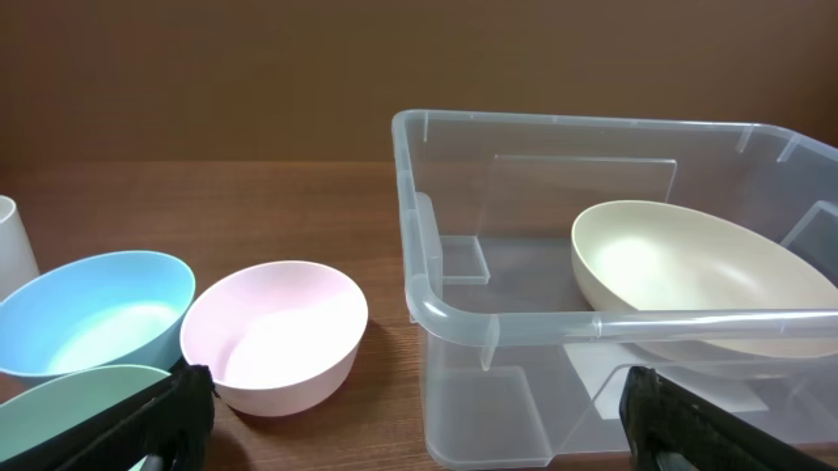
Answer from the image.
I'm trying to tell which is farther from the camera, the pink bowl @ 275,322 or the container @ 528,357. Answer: the pink bowl
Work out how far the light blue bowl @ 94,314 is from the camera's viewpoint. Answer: 32.7 cm
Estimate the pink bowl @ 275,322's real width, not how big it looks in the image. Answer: 11.3 cm
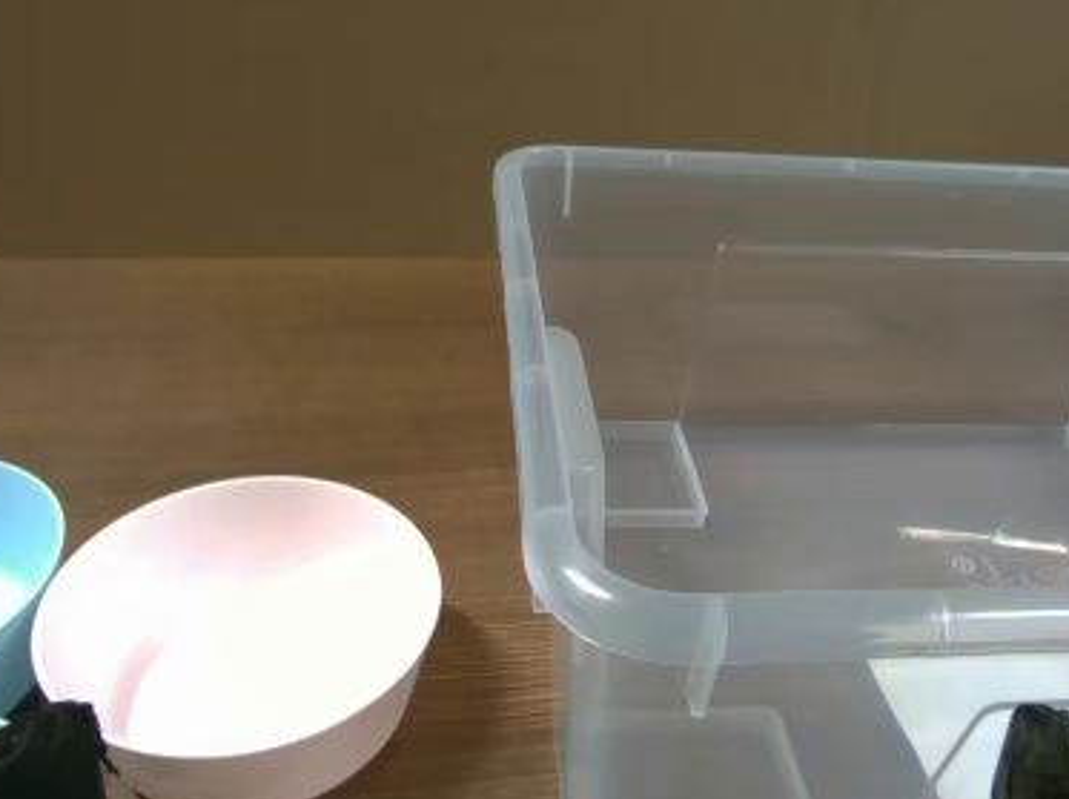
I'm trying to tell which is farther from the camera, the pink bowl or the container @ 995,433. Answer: the container
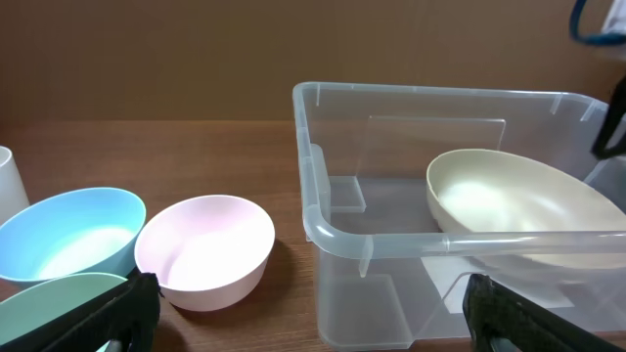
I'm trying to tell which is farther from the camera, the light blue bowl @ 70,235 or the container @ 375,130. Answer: the container
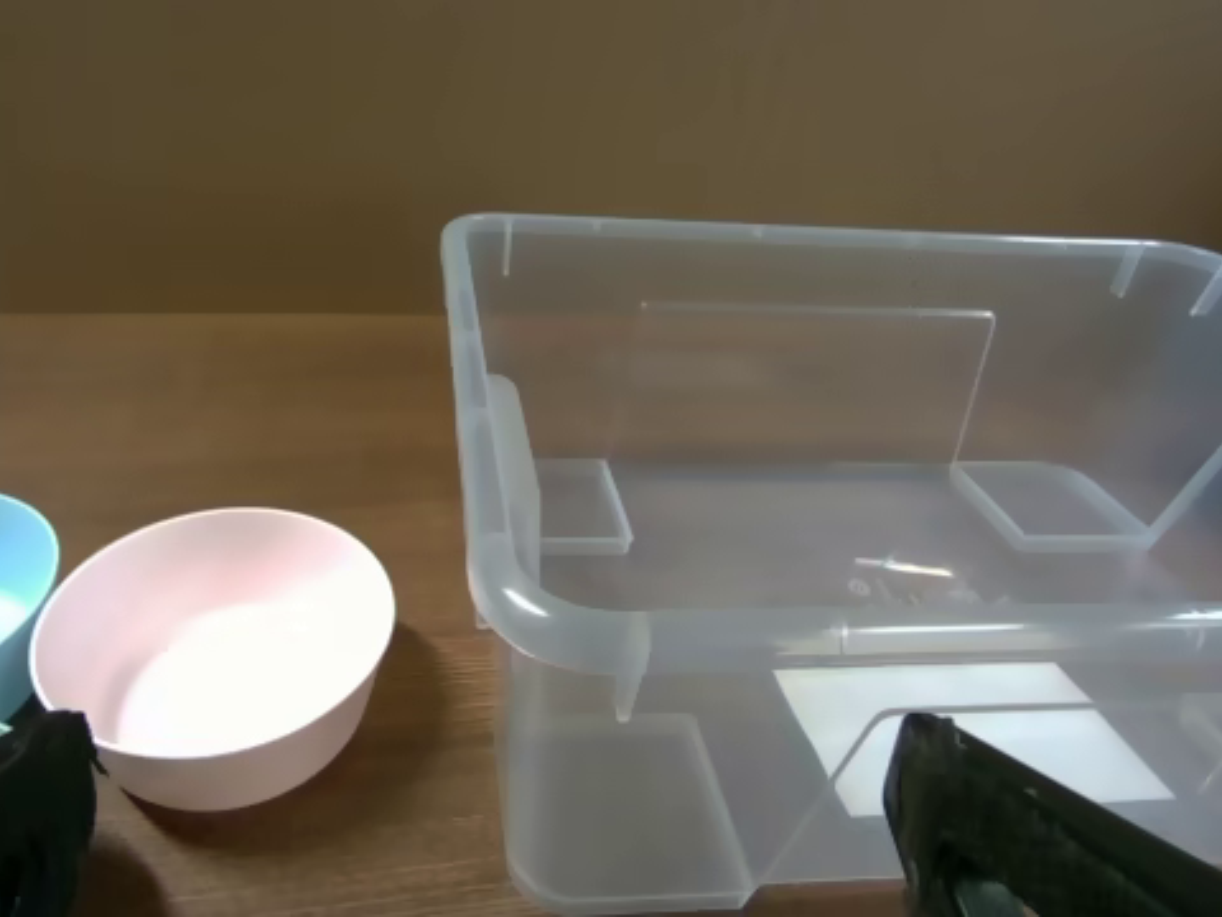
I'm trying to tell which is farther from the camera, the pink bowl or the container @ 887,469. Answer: the container
